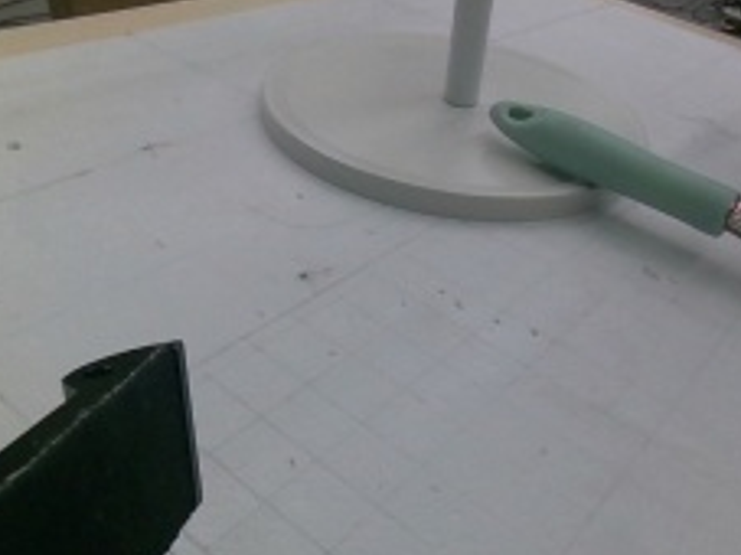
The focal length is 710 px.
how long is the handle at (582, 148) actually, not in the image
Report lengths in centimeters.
Approx. 12.3 centimeters
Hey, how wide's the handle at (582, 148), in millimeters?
Approx. 23 millimeters
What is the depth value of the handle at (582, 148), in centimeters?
Approx. 32.5 centimeters
